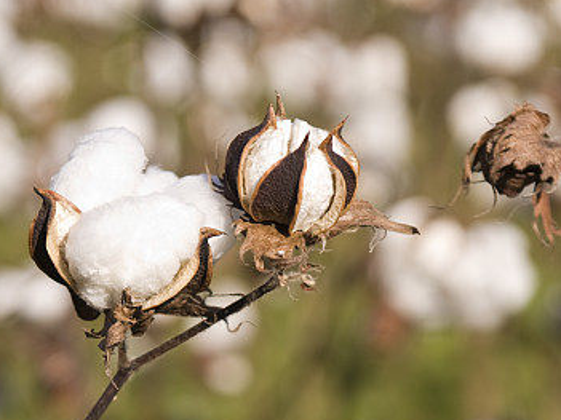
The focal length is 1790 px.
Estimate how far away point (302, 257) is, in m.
0.463
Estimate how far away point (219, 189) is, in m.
0.469
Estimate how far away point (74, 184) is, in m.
0.463
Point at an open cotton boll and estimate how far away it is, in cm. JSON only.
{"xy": [130, 248], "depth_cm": 44.4}
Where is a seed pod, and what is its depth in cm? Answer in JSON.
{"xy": [291, 174], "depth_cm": 45.2}
